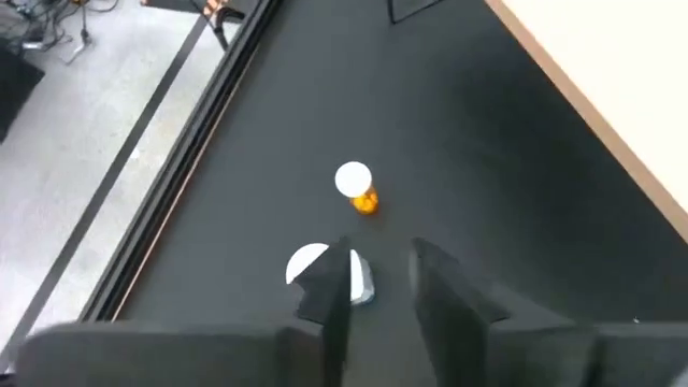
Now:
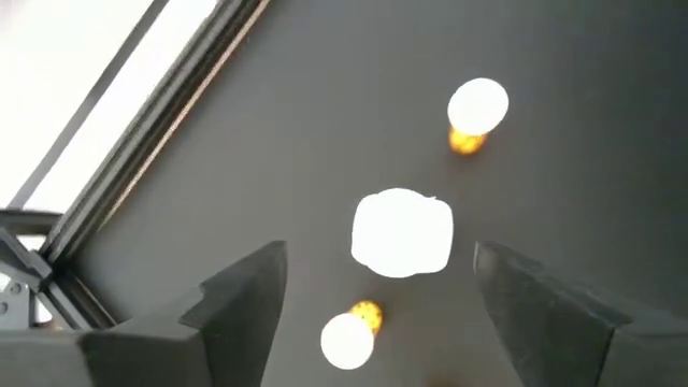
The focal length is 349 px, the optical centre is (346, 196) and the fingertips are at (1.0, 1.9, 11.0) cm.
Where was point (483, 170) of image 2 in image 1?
[382, 224]
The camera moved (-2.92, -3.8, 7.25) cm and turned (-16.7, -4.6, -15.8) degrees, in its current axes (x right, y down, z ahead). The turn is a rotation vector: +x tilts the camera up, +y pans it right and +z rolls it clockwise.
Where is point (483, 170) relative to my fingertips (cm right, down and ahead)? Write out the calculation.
Same point in image 1: (382, 224)
Lens distortion: small
Corrected for the turn = (382, 224) rotated by (16.7, 4.6, 15.8) degrees = (416, 135)
Parallax in x = 416 - 483 = -67 px
Pixels from centre = 416 - 346 = 70 px
Depth = (focal length * move right - pixels from centre * move ahead) / parallax = (349 * (-2.92) - 70 * 7.25) / (-67) = (-1019.08 - 507.5) / (-67) = -1526.58 / (-67) = 22.8 cm
Right of the camera = (x - centre x) * depth / focal length = (483 - 346) * 22.8 / 349 = 9.0 cm
Down from the camera = (y - centre y) * depth / focal length = (170 - 196) * 22.8 / 349 = -1.7 cm
From the fingertips = (right, down, depth) - fingertips = (9.0, -1.7, 22.8) - (1.0, 1.9, 11.0) = (8.0, -3.6, 11.8) cm
Would the fingertips close on that exact spot? no
